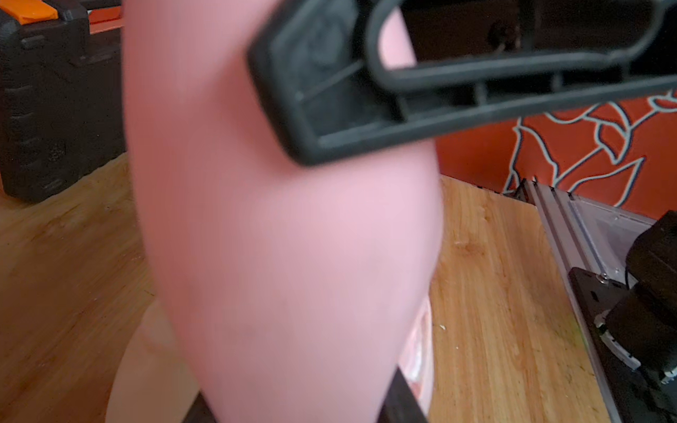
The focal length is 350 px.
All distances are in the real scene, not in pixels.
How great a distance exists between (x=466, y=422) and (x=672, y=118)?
0.549 meters

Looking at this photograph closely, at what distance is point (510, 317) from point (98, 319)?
0.398 meters

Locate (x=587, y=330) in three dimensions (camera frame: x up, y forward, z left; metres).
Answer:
(-0.117, 0.418, -0.267)

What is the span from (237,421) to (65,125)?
402 millimetres

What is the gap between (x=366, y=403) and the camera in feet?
0.216

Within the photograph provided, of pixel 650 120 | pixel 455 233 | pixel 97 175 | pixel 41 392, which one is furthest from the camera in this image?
pixel 650 120

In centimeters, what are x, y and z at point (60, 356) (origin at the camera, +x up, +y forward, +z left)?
(-10.2, 26.3, 21.0)

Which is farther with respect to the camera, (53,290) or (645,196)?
(645,196)

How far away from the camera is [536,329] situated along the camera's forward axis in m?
0.400

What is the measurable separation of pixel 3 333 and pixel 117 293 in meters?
0.079

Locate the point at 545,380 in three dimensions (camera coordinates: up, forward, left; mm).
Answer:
(-143, 357, -188)

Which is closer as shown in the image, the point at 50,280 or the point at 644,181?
the point at 50,280

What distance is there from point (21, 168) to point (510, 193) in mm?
725

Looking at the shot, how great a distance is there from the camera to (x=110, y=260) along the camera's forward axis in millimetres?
332

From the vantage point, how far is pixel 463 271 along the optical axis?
17.31 inches

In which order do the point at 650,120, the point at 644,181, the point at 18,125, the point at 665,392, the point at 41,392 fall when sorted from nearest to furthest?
the point at 41,392
the point at 18,125
the point at 665,392
the point at 650,120
the point at 644,181

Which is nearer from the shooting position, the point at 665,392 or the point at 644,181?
the point at 665,392

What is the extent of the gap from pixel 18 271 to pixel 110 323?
0.338ft

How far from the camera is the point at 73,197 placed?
378 millimetres

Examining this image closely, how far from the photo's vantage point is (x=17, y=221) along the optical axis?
1.107 feet

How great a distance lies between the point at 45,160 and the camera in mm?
338

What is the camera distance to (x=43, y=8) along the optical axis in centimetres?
27.6

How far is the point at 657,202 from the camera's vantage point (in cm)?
62.8
